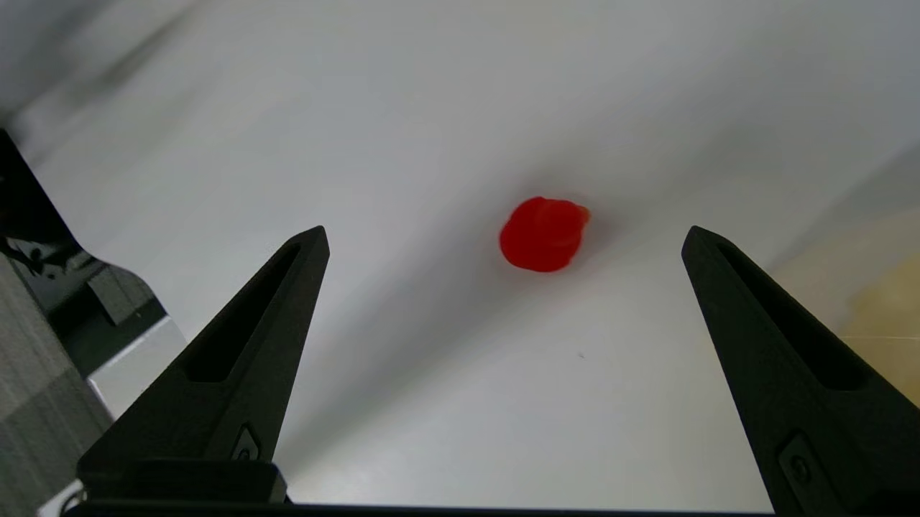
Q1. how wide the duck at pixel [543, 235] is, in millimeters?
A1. I'd put it at 50 millimeters.

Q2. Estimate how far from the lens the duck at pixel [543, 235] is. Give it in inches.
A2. That's 11.7 inches.

